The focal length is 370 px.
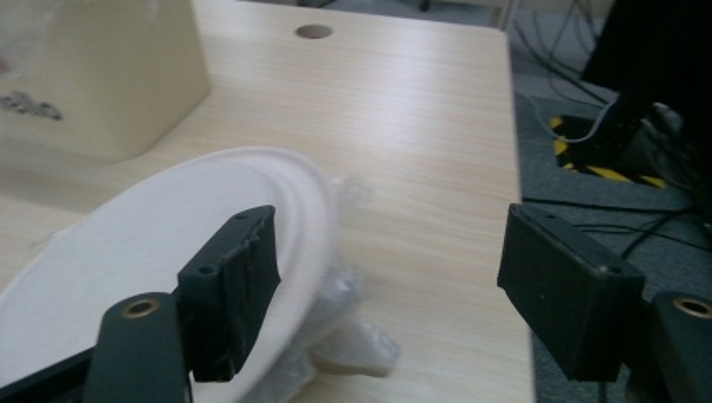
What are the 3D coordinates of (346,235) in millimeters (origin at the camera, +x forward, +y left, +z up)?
(248, 6, -23)

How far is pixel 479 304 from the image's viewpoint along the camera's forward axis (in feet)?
0.700

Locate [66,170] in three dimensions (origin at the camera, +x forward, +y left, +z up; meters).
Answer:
(0.287, 0.230, 0.025)

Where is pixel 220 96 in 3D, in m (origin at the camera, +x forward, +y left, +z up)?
(0.367, 0.136, 0.106)

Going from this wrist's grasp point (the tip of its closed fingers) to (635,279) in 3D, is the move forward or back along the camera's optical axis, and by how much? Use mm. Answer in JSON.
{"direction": "back", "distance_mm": 49}

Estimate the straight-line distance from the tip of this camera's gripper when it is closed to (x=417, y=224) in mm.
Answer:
148

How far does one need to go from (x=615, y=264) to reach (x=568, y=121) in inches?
66.94

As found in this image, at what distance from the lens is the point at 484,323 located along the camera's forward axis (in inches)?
8.10

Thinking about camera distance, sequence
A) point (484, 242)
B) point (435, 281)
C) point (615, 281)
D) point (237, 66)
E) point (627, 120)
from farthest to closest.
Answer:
point (627, 120) > point (237, 66) > point (484, 242) > point (435, 281) > point (615, 281)

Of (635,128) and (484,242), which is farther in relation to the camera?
(635,128)

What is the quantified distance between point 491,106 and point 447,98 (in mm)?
44

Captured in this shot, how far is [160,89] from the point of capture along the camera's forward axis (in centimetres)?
30.1

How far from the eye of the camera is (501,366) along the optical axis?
0.189 metres

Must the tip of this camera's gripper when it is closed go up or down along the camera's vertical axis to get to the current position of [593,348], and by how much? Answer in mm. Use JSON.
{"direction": "down", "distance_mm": 21}

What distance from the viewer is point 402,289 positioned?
0.720 feet

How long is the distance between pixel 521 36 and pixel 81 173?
7.399 ft

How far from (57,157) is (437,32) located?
17.59 inches

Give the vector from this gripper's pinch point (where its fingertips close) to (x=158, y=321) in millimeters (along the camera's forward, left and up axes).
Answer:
(-52, 41, -13)

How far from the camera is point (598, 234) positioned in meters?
1.176

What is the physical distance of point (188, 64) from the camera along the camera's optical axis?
0.326 meters

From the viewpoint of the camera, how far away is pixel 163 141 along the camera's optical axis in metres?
0.314

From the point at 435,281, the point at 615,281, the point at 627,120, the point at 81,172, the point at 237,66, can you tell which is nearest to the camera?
the point at 615,281

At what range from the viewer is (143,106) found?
289 mm

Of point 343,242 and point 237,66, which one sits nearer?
point 343,242

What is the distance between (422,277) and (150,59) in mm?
262

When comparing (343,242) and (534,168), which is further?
(534,168)

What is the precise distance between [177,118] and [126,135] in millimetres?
53
